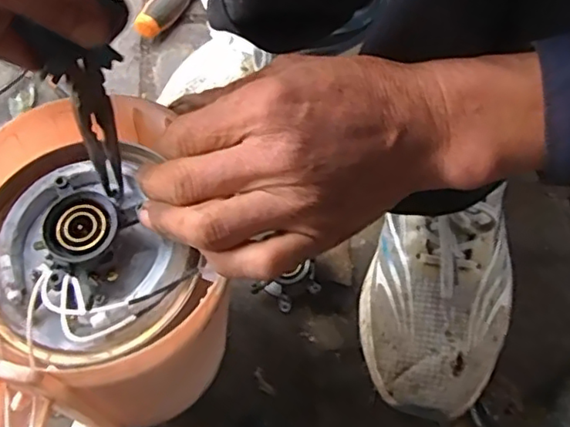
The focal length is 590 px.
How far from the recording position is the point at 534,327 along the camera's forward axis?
0.51 m

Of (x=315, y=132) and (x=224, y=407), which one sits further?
(x=224, y=407)

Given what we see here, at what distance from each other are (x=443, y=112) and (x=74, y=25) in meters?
0.17

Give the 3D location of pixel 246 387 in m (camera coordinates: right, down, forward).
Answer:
(-0.031, 0.125, 0.465)

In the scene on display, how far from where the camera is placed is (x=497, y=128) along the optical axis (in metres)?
0.27

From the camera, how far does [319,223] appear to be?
0.26 metres

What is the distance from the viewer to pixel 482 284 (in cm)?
45.0

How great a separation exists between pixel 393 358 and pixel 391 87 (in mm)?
229

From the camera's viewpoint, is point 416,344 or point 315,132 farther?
point 416,344

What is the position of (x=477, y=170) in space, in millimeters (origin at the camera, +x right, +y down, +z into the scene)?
(86, -22, 276)

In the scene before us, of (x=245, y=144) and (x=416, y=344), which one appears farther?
(x=416, y=344)

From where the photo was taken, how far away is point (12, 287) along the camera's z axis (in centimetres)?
28.9

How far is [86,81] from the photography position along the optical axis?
0.929ft

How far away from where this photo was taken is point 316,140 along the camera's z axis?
0.832 feet

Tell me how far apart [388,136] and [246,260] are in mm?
84

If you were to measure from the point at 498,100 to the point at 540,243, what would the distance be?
1.010 feet

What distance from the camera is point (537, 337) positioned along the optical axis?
1.653 ft

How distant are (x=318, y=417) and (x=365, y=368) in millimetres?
50

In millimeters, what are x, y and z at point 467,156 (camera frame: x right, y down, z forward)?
(82, -28, 275)

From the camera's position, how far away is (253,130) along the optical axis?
253mm

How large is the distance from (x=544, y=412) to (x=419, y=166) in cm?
28.1
